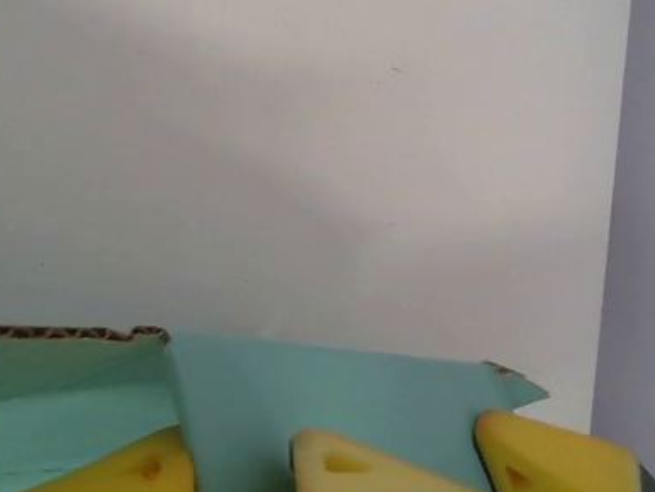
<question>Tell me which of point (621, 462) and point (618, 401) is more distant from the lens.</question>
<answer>Point (618, 401).</answer>
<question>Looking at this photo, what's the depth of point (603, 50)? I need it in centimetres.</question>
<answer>54.8 centimetres.</answer>
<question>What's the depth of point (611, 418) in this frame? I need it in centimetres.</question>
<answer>64.8 centimetres.</answer>
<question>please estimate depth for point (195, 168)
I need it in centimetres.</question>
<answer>21.8 centimetres.</answer>
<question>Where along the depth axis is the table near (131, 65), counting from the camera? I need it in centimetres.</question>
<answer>19.1 centimetres.</answer>
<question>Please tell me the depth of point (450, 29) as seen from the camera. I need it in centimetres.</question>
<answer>34.4 centimetres.</answer>
